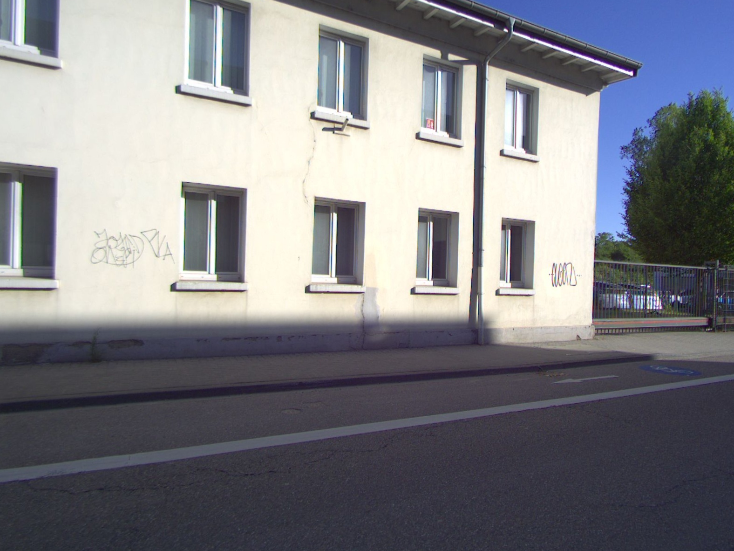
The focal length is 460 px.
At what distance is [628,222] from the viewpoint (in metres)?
16.3

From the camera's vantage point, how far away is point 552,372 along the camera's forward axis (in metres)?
7.86

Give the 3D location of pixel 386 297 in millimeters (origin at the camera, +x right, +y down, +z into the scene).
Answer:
(400, 413, 9063)

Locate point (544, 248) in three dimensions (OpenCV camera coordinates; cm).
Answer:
(427, -63, 1089)

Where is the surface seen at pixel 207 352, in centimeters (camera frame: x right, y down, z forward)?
(-259, 120, 758)

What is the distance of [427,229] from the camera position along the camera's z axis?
9.83 m

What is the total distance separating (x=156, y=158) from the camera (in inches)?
286

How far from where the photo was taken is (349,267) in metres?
9.06

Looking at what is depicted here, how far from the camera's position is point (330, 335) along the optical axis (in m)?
8.47

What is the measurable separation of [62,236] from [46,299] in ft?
2.92

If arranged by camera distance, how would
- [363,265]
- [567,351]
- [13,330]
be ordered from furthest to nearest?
[567,351], [363,265], [13,330]

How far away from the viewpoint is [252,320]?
7931 mm

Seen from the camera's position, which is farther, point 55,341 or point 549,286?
point 549,286

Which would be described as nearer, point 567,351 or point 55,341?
point 55,341

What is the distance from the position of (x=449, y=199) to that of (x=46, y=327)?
7.34 metres

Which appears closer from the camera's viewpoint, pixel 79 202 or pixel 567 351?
pixel 79 202

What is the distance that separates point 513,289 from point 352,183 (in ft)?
14.7

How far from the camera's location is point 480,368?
7.63 metres

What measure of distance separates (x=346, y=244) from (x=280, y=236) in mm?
1543

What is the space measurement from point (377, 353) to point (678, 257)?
12.6 m

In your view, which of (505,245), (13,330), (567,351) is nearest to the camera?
(13,330)

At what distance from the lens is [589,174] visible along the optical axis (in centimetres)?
1155

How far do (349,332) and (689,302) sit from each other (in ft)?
45.9
